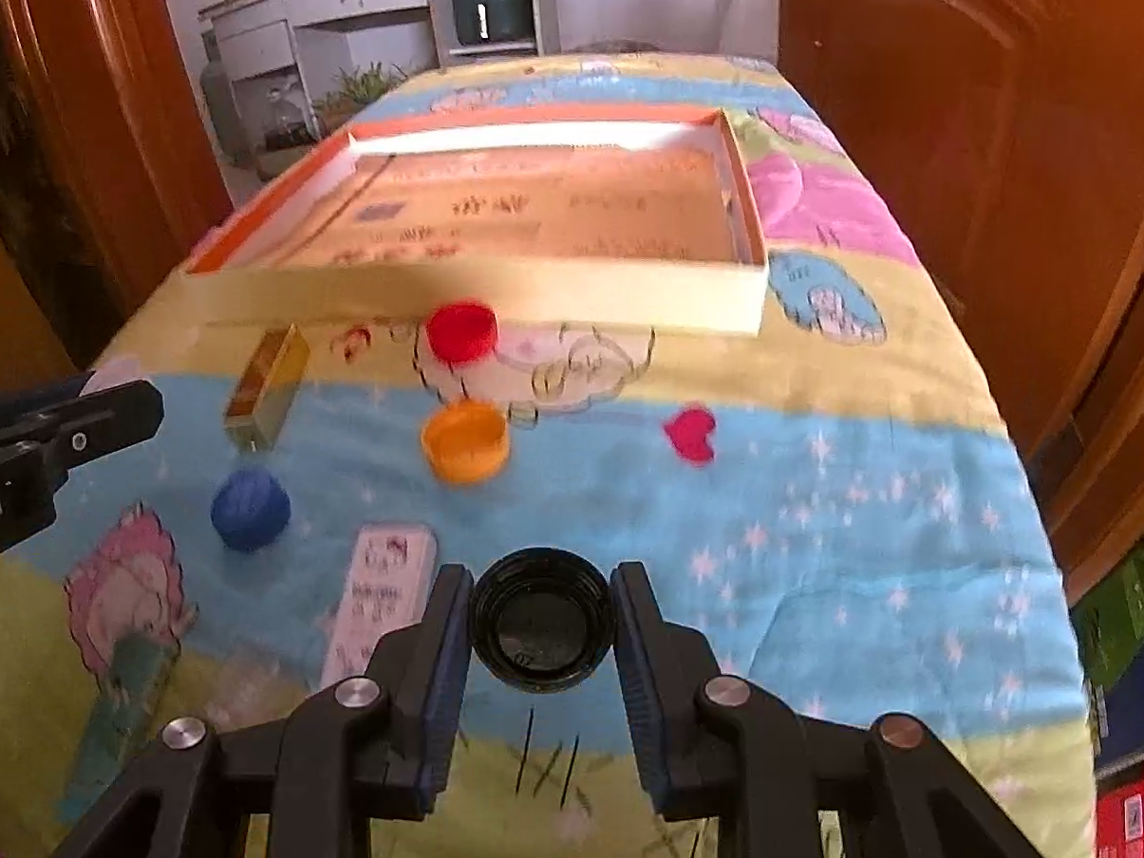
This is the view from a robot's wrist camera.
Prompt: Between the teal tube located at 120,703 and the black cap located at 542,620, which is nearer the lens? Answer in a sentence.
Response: That would be the black cap.

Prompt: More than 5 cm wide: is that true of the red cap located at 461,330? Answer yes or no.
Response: No.

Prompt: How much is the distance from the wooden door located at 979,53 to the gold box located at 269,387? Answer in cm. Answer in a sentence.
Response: That's roughly 75.5 cm.

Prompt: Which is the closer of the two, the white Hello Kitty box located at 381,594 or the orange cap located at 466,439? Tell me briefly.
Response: The white Hello Kitty box, it seems.

